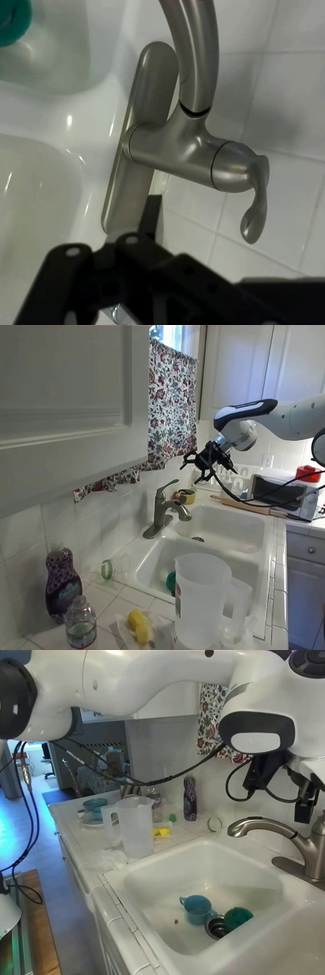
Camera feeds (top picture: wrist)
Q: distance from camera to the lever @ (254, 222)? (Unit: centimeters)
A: roughly 22.6 centimeters
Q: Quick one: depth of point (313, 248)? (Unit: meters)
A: roughly 0.311 meters
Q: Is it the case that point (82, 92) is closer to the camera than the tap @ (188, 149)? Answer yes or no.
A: no
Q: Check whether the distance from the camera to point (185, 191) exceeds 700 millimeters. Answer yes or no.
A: no
